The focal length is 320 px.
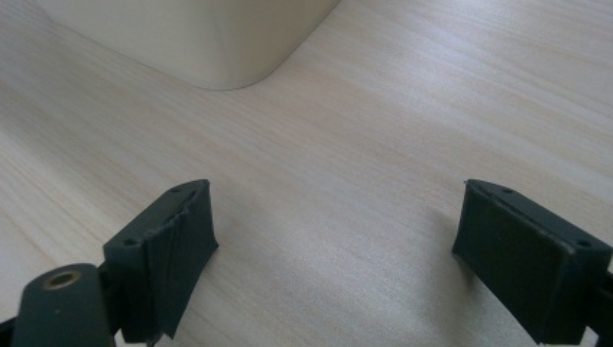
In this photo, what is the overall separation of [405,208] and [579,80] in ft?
0.358

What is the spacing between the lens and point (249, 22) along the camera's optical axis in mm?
114

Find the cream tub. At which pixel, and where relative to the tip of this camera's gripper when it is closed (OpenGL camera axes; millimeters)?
(210,36), offset (-43, 55, 0)

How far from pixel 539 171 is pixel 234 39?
0.126 meters

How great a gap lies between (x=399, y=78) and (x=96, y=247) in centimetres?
13.8

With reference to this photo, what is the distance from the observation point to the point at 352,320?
3.77 inches

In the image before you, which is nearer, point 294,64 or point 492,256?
point 492,256

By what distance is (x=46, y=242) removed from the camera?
0.107m

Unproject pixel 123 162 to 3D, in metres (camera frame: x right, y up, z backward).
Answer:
(-0.071, 0.004, -0.122)

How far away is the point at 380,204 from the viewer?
0.114 metres

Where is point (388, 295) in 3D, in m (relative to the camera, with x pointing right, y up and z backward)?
(0.026, -0.039, -0.099)

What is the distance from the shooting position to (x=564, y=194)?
11.6cm

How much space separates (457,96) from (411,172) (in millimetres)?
47

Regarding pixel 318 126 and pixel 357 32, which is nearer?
pixel 318 126

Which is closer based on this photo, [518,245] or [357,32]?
[518,245]

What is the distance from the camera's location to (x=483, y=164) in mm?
122

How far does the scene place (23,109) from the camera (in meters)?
0.134

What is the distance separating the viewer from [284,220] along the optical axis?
111 millimetres
